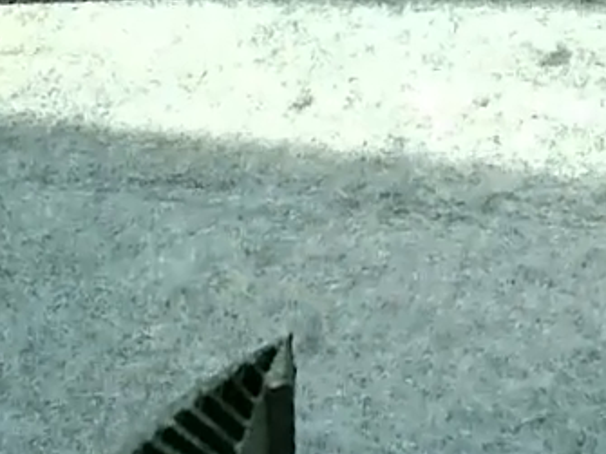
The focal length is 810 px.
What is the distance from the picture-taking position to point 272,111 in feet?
0.928

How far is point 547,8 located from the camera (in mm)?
285

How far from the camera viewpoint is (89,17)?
0.323 m

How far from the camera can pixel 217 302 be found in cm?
24.7

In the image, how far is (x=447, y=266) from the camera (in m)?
0.239

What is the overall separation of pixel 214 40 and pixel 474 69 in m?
0.097

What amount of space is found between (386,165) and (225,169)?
54 mm

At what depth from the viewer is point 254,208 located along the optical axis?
26.2 centimetres

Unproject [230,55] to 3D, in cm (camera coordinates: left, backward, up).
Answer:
(2.6, -30.0, 6.3)

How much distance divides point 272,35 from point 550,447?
0.175 metres

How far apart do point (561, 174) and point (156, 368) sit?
0.136 meters

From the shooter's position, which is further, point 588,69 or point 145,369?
point 588,69

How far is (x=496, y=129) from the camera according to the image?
262mm

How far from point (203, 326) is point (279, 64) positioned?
0.337 ft

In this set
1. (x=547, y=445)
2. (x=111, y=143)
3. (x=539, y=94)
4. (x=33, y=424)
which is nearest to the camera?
(x=547, y=445)

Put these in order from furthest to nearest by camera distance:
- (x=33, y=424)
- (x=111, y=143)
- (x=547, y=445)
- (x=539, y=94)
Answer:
(x=111, y=143) → (x=539, y=94) → (x=33, y=424) → (x=547, y=445)

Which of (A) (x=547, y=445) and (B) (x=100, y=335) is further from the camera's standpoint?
(B) (x=100, y=335)

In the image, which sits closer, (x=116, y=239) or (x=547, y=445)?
(x=547, y=445)

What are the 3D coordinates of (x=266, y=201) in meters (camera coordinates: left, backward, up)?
(0.012, -0.263, 0.008)

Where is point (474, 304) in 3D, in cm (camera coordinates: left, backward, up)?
(-4.9, -23.1, -2.2)

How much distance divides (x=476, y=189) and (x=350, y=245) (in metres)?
0.043

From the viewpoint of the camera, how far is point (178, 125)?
28.7 cm

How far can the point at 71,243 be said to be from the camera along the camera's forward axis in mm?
269
